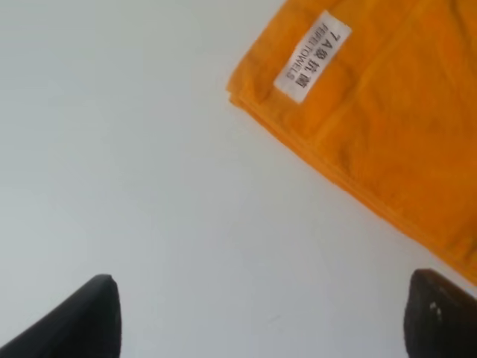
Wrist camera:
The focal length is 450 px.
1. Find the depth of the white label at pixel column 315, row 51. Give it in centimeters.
About 39.0 cm
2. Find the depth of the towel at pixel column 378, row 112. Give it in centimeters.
About 38.3 cm
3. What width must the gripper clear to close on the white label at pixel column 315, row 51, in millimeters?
About 31 mm
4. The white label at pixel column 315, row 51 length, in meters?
About 0.078 m
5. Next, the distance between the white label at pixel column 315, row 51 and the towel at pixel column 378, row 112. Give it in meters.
About 0.074 m
